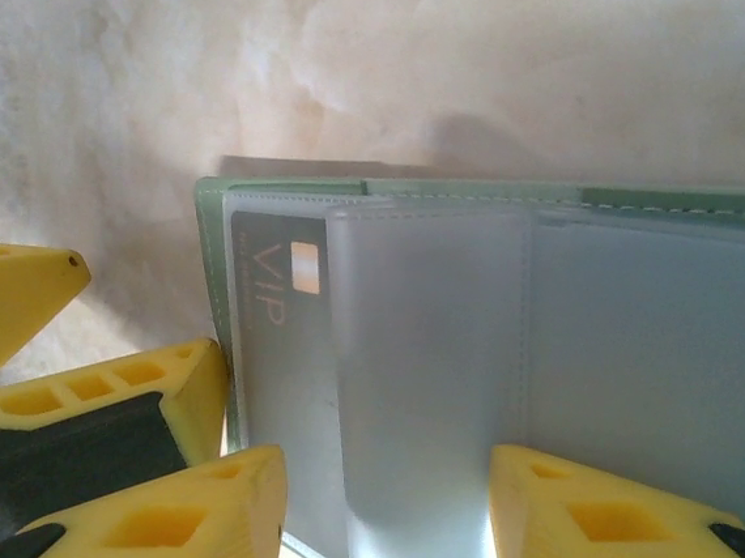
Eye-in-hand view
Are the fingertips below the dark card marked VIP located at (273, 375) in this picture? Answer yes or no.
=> Yes.
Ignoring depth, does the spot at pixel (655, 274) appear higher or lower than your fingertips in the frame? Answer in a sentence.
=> The spot at pixel (655, 274) is higher in the frame.
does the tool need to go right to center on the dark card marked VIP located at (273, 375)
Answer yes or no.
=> no
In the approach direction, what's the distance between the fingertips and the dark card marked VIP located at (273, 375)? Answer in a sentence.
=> In the pointing direction, the distance still to close between the jaws and the dark card marked VIP located at (273, 375) is 3.8 cm.
